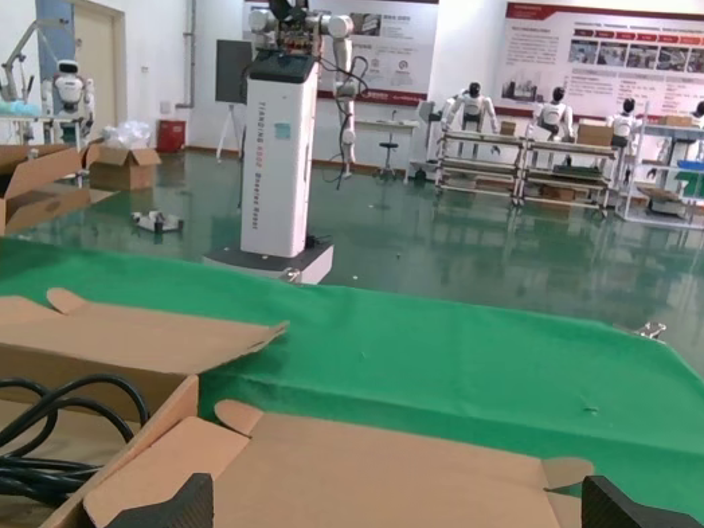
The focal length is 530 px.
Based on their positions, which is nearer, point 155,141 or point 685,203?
point 685,203

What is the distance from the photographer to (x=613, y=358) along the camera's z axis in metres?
0.66

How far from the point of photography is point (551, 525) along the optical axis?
368mm

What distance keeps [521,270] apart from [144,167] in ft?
12.55

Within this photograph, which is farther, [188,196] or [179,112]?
[179,112]

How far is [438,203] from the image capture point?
18.861ft

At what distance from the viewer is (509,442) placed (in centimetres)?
47.5

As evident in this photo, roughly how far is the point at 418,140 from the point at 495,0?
5.992 feet

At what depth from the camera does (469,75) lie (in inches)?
252.65

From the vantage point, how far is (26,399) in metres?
0.46

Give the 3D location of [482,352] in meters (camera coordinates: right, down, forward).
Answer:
(0.161, 0.109, 0.643)

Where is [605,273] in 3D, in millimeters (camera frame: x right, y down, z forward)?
(1932, 72, 3979)

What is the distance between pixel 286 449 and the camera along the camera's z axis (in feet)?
1.38

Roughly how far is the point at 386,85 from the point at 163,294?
629.0 cm

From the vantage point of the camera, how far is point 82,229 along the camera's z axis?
3.85 metres

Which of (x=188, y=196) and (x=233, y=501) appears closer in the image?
(x=233, y=501)

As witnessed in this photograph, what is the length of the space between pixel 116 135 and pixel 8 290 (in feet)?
16.72
